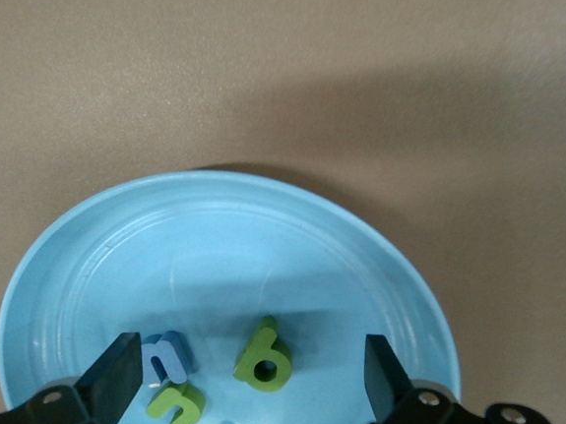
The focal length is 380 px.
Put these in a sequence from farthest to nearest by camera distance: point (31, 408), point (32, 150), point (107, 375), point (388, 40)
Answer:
point (32, 150) > point (388, 40) > point (107, 375) > point (31, 408)

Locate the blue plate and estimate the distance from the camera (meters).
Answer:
(205, 238), 0.168 meters

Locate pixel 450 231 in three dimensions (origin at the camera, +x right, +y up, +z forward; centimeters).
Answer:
(7.1, -0.8, 16.4)

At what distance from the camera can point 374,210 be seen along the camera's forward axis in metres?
0.163

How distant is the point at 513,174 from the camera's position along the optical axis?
0.511ft

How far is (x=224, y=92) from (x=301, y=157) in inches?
1.62

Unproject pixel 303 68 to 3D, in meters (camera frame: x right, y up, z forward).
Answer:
(0.008, 0.057, 0.151)

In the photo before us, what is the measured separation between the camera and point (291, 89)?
0.153 m

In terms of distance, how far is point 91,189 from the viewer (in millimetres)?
170

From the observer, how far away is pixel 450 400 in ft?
0.345

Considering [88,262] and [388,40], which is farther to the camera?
[88,262]

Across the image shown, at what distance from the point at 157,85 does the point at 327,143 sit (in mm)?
74

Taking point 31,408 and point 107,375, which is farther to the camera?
point 107,375

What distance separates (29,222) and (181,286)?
0.078m

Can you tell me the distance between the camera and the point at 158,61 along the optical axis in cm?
15.3

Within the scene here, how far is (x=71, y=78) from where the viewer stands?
0.517ft

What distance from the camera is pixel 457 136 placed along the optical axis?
0.153 m

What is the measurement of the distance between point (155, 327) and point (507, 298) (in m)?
0.163
